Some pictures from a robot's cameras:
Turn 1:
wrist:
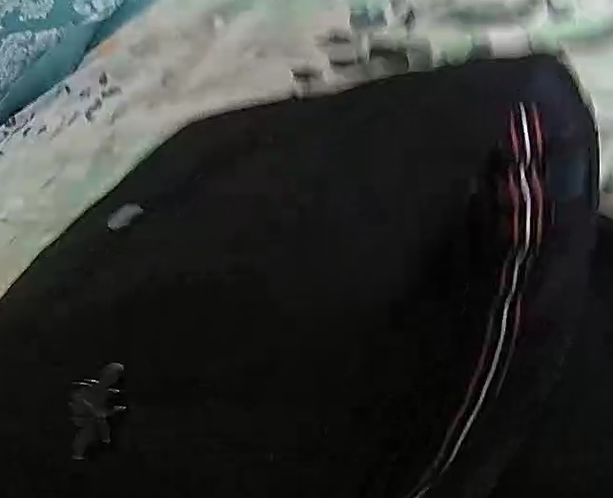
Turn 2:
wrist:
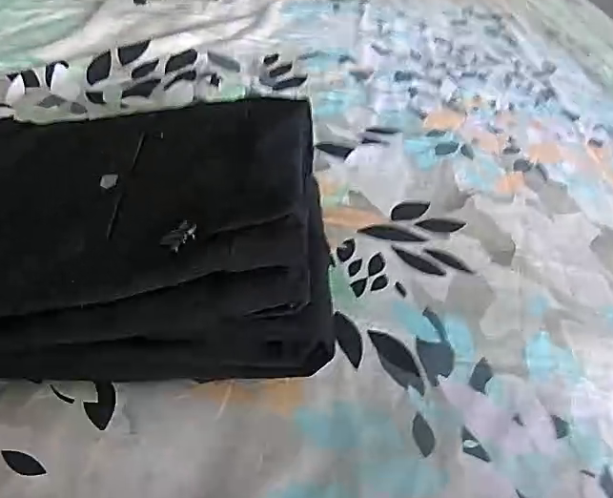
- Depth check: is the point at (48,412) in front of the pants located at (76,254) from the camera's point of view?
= Yes
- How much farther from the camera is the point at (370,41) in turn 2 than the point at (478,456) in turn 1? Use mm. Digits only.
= 494
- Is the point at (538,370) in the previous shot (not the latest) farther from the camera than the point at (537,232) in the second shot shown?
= No
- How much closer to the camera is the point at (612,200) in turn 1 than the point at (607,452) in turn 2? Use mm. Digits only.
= 76
